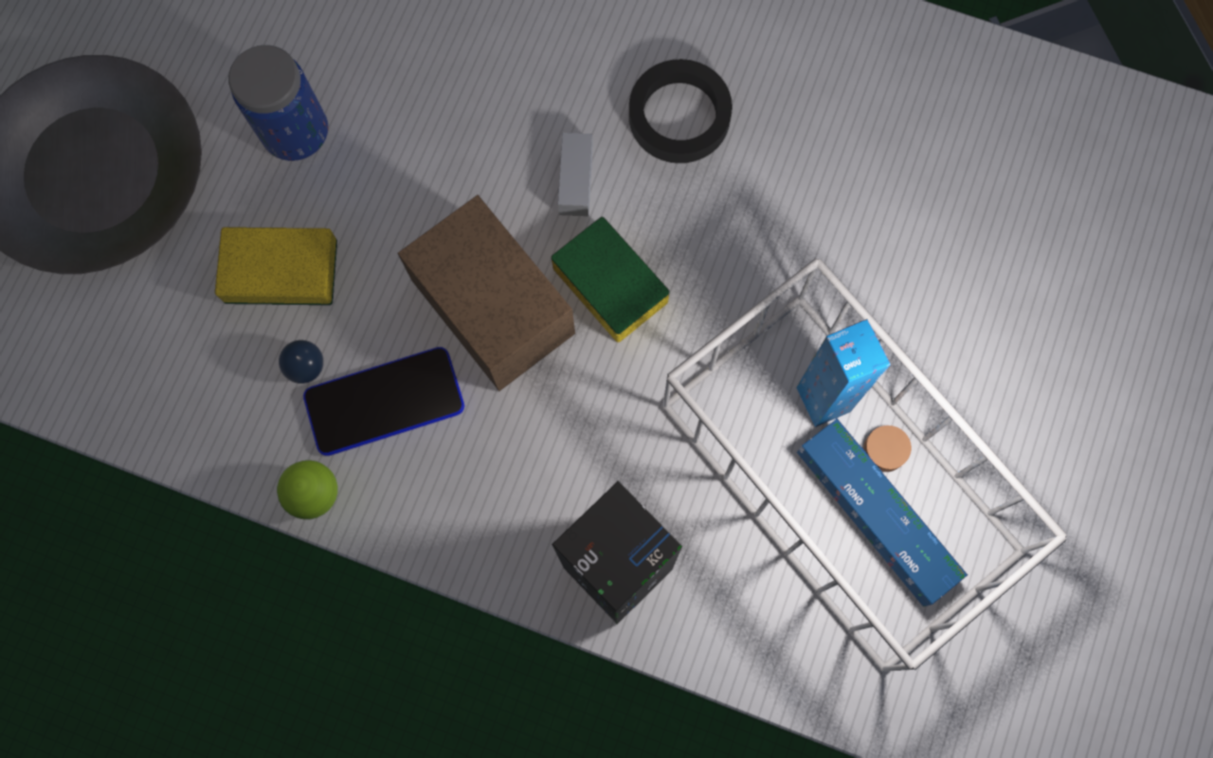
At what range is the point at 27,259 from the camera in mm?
1246

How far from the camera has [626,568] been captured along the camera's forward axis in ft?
3.20

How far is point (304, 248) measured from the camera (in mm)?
1234

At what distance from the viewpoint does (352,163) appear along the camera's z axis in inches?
50.78

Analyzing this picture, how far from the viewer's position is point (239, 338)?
1.25m

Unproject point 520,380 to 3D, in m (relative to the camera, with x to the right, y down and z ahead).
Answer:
(-0.085, 0.001, 1.231)

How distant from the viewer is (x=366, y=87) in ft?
4.30

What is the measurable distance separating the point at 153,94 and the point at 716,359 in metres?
0.65

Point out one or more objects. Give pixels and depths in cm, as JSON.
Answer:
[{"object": "box", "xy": [488, 292], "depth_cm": 116.4}]

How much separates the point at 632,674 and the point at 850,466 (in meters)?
0.74

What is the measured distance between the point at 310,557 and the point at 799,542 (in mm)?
973

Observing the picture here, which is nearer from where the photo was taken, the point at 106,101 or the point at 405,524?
the point at 405,524

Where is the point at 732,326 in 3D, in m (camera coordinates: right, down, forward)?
(0.113, -0.047, 1.114)

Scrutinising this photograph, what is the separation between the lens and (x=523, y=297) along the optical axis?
1162 millimetres

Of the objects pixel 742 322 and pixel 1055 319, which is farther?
pixel 1055 319

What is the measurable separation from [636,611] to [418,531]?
0.735 feet

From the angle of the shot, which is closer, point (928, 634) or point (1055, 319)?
point (928, 634)

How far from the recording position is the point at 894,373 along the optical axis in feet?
4.03
